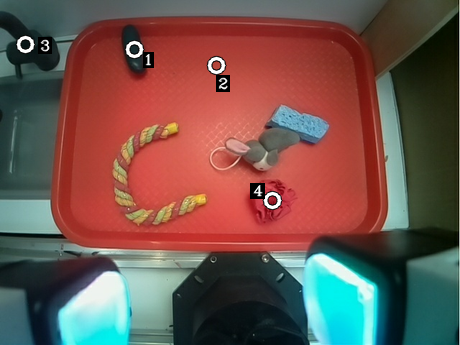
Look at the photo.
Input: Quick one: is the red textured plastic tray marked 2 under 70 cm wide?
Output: Yes
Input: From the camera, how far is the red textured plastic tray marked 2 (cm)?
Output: Around 31.9 cm
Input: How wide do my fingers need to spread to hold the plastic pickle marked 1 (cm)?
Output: Around 2.5 cm
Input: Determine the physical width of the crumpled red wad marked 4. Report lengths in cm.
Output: Around 4.7 cm
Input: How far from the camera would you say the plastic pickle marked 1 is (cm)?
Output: Around 30.3 cm
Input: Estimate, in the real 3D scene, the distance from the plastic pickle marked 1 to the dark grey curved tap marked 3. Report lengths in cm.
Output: Around 14.4 cm
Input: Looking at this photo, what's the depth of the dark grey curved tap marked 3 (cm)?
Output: Around 27.8 cm
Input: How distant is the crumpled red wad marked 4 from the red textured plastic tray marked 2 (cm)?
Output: Around 19.6 cm
